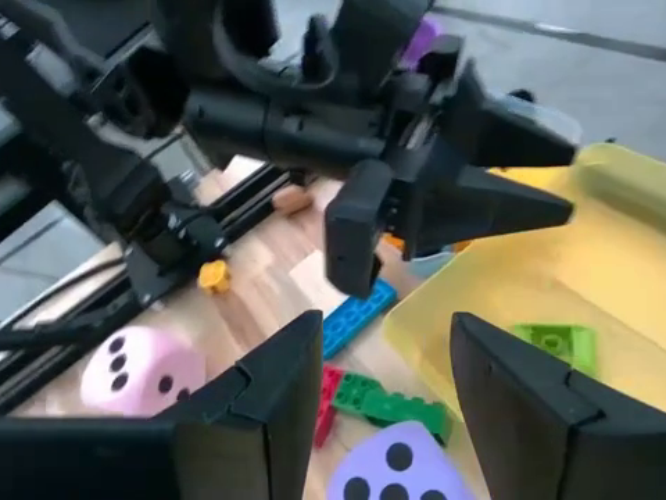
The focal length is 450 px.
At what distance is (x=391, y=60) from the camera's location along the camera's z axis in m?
0.202

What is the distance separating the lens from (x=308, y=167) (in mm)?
244

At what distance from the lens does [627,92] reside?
1.663 metres

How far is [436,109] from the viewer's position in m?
0.243

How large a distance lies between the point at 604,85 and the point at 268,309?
5.982 ft

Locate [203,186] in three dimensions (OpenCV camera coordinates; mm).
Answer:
(-196, -95, 690)

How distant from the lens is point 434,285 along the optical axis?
14.24 inches

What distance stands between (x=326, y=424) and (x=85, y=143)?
349 millimetres

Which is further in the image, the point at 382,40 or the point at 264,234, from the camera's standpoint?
the point at 264,234

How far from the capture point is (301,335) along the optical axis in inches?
3.52

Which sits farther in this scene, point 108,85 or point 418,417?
point 418,417

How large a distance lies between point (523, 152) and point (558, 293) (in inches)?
7.30

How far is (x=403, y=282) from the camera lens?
17.18 inches

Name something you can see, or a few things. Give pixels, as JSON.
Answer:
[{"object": "green block", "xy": [554, 342]}]

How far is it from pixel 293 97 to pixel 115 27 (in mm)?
124

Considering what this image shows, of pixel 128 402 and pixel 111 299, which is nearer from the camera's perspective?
pixel 128 402

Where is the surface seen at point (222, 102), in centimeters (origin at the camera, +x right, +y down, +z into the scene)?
(-5.7, -7.6, 23.5)

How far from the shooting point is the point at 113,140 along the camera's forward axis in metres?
0.479
